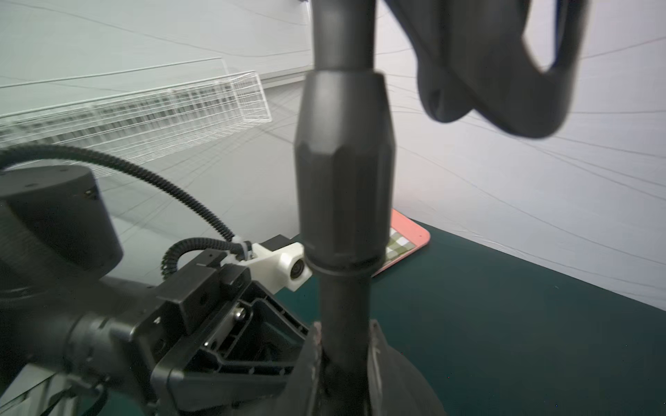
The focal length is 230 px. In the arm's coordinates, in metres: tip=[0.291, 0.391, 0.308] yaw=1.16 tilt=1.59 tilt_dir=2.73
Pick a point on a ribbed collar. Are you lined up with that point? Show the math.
Ribbed collar: at (343, 172)
Going straight down, the gripper lands: below the image
Offset right in the image ≈ 0.011 m
Offset up in the image ≈ -0.014 m (measured parallel to the ground, though from here the point appears above the landing spot)
Image right, in the arm's axes = (cos(yaw), sin(yaw)) = (cos(1.16), sin(1.16)) = (0.399, 0.917)
Image up, in the arm's axes = (-sin(yaw), cos(yaw)) = (-0.917, 0.399)
Move = offset right × image right + offset up × image up = 0.011 × (0.399, 0.917) + (-0.014) × (-0.917, 0.399) = (0.017, 0.005) m
Goal = tip + move = (0.291, 0.391) + (0.017, 0.005) = (0.308, 0.396) m
Distance to move = √(0.017² + 0.005²) = 0.018 m
Lined up (within 0.02 m)? 0.018 < 0.02, so yes
